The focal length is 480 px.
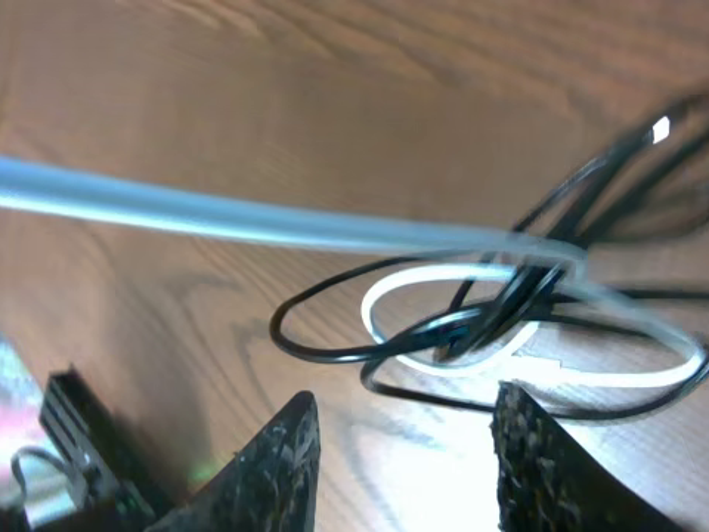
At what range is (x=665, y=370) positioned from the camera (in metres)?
0.201

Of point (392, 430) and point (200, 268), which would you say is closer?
point (392, 430)

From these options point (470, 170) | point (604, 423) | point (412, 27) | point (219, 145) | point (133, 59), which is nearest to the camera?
point (604, 423)

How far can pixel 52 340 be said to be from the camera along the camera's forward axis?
1.921 feet

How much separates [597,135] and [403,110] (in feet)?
0.379

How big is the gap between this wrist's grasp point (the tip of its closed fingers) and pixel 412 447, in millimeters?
201

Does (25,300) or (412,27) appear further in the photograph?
(25,300)

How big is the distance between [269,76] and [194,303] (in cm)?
19.5

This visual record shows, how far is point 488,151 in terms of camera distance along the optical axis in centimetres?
25.6

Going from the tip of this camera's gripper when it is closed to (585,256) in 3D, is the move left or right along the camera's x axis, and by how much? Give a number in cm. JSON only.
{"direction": "right", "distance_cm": 10.4}

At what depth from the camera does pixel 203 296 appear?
0.408 metres

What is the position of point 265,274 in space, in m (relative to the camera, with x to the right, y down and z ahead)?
(-0.066, 0.006, 0.363)

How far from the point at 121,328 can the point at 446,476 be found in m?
0.360

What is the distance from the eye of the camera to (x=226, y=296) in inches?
15.31

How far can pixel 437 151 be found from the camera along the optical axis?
0.275 m

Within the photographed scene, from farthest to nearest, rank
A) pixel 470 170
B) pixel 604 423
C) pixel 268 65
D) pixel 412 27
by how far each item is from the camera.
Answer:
1. pixel 268 65
2. pixel 412 27
3. pixel 470 170
4. pixel 604 423

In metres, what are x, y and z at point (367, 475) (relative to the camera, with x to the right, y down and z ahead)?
(0.008, 0.130, 0.299)

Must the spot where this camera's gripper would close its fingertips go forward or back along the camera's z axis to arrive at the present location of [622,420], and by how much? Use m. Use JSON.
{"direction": "forward", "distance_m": 0.116}

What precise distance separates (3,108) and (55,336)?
354 mm

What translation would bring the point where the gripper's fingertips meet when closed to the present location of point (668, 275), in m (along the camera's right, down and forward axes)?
(0.132, -0.030, 0.107)

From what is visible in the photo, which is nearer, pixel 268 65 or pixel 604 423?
pixel 604 423

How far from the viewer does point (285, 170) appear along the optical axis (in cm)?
35.2

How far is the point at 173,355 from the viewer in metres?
0.432

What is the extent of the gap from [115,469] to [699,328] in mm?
462

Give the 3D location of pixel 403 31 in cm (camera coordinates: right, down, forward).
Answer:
(3.1, -14.4, 29.3)

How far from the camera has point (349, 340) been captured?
0.312m

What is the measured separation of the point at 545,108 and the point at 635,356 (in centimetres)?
12.9
